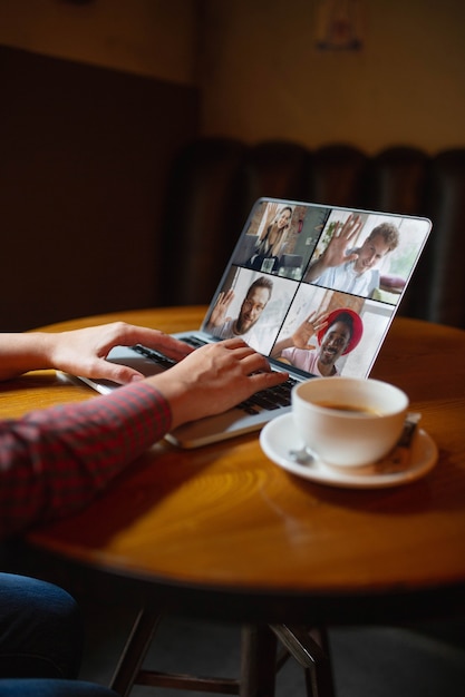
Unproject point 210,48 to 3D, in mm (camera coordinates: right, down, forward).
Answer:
(-91, -1231, 2600)

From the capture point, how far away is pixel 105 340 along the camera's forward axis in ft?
3.37

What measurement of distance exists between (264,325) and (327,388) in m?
0.37

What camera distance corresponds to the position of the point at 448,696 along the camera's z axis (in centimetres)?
152

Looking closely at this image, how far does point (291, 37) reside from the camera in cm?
239

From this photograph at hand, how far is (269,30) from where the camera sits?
244cm

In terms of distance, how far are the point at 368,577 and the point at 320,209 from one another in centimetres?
74

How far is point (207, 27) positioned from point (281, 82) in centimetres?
43

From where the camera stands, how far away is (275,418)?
84 cm

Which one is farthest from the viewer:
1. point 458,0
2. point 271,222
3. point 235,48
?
point 235,48

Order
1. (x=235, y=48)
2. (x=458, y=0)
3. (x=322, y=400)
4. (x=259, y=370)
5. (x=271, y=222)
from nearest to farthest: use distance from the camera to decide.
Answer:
(x=322, y=400)
(x=259, y=370)
(x=271, y=222)
(x=458, y=0)
(x=235, y=48)

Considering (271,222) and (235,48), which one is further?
(235,48)

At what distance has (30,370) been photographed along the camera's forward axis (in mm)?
1033

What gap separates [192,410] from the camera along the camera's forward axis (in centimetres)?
80

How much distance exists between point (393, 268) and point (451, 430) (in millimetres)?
264

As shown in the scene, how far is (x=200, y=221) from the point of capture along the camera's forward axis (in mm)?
2305

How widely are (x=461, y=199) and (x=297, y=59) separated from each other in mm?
890

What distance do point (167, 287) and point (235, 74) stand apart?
3.01 ft

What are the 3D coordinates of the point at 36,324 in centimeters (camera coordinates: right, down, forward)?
(-68, -8, 219)

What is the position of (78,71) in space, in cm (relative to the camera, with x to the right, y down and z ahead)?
(-52, -93, 213)

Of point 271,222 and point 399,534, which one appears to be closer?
point 399,534

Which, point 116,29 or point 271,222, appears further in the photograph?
point 116,29

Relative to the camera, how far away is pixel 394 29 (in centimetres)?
219
